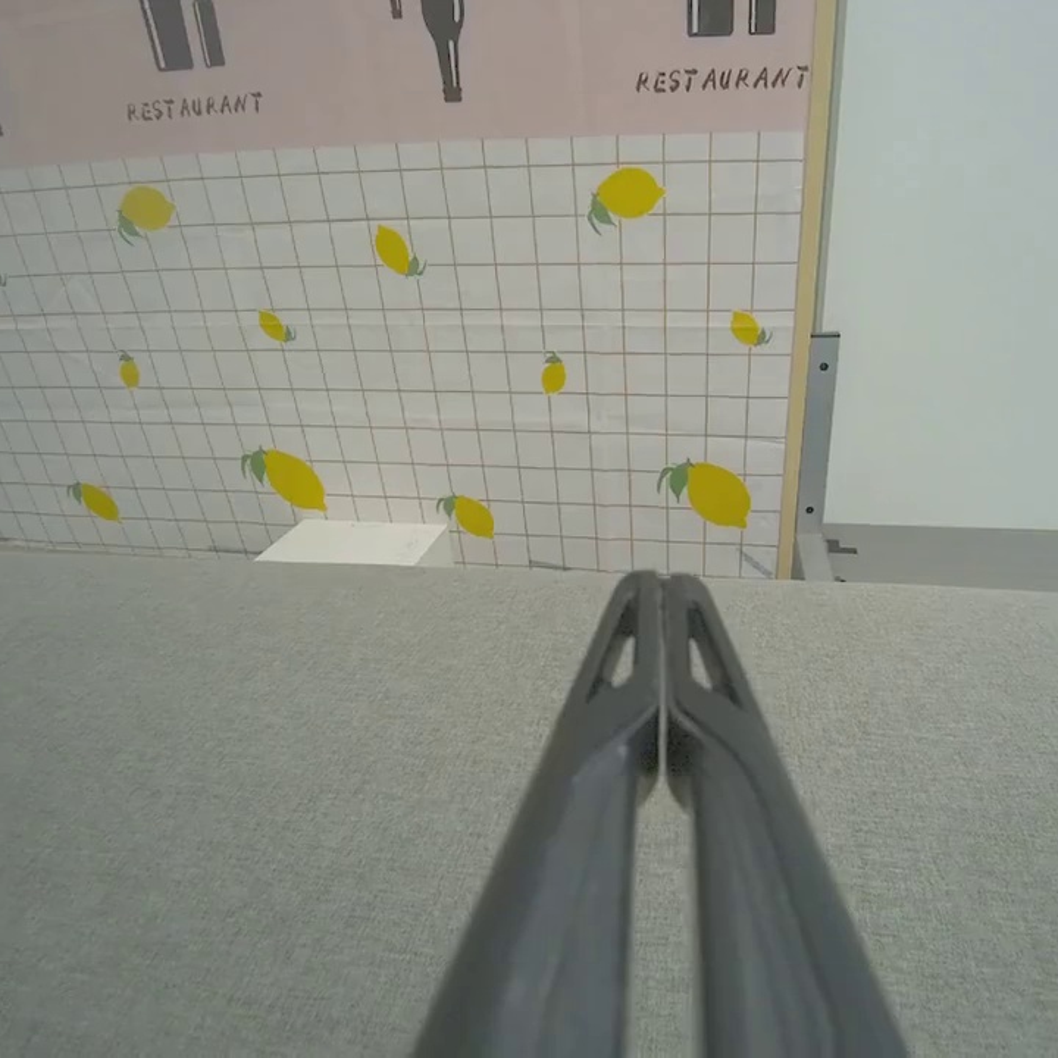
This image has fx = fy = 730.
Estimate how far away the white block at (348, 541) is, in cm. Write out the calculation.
Real size ~ 24.4 cm
Opposite edges: (279, 539), (452, 546)
Size in pixels = sqrt((452 - 279)**2 + (546 - 539)**2) = 173 px
Depth = focal length * real size / size in pixels = 730 * 24.4 / 173 = 103.0 cm
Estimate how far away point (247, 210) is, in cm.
86.8
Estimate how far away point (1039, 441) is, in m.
1.024
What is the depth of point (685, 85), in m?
0.751
